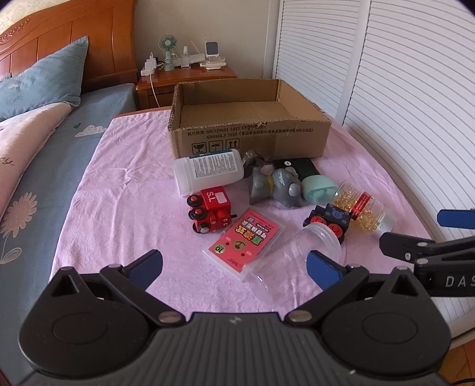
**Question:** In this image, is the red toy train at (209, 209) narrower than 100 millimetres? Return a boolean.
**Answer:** True

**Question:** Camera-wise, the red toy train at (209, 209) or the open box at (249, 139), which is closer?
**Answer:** The red toy train

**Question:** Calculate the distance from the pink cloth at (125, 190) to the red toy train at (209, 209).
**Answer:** Approximately 150 millimetres

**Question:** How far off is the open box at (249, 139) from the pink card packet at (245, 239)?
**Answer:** Approximately 147 millimetres

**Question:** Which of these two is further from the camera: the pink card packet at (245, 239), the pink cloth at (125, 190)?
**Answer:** The pink cloth

